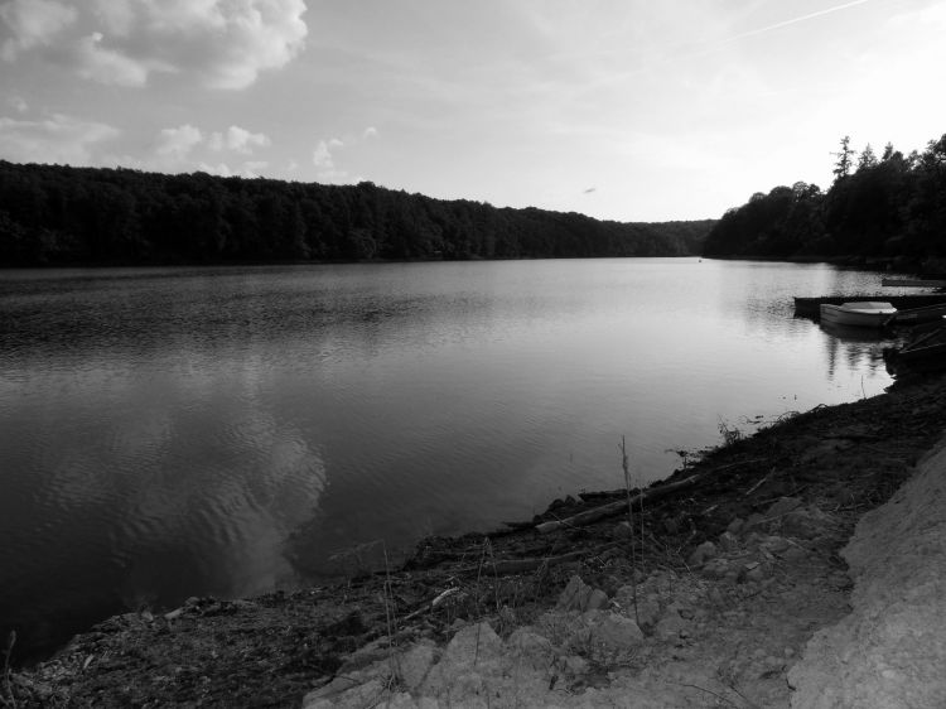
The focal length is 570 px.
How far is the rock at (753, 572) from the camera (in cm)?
492.8
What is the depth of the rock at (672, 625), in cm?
437.9
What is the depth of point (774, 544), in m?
5.348
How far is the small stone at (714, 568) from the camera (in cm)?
521.1
